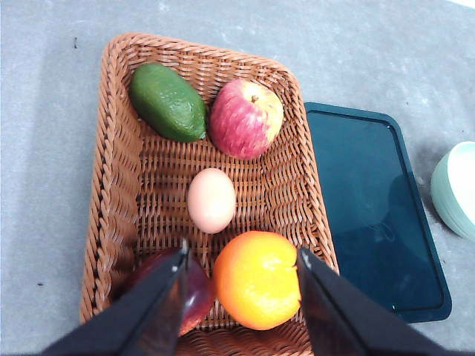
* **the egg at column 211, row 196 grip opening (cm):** 4.3
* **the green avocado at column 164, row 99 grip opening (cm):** 5.5
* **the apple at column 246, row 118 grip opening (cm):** 6.6
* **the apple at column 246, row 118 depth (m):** 0.305
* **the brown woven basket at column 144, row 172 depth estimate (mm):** 322
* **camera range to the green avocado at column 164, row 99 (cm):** 30.3
